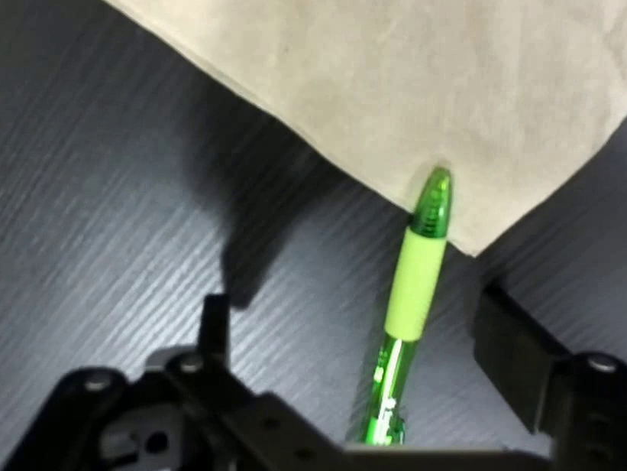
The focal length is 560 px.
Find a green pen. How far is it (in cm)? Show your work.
Pixel: (425, 238)
Edge pixels: (390, 302), (428, 310)
Size in pixels = sqrt((428 - 390)**2 + (310 - 302)**2) = 39 px
Actual size ~ 1.1 cm
Depth = focal length * actual size / size in pixels = 560 * 1.1 / 39 = 15.8 cm
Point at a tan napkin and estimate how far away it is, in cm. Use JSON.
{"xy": [486, 74], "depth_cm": 13.9}
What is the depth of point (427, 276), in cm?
15.6
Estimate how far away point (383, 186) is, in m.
0.155
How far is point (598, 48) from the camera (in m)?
0.134
